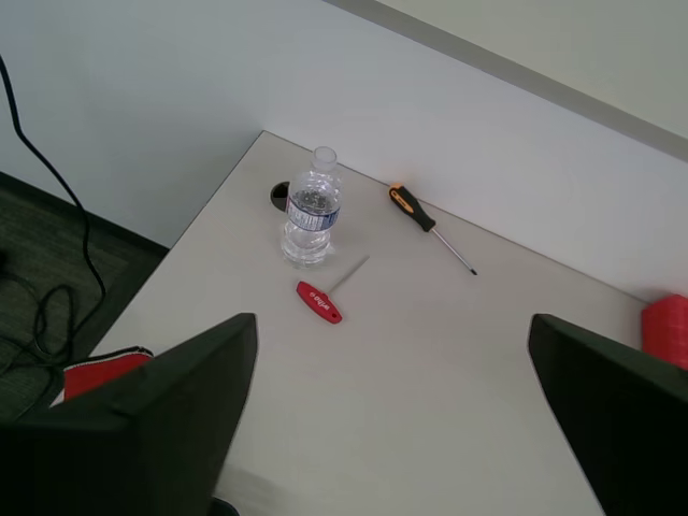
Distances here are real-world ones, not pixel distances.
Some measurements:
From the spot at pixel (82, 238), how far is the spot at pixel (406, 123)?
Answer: ~45.7 inches
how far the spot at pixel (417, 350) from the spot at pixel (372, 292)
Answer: ~4.0 inches
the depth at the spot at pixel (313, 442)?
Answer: ~18.6 inches
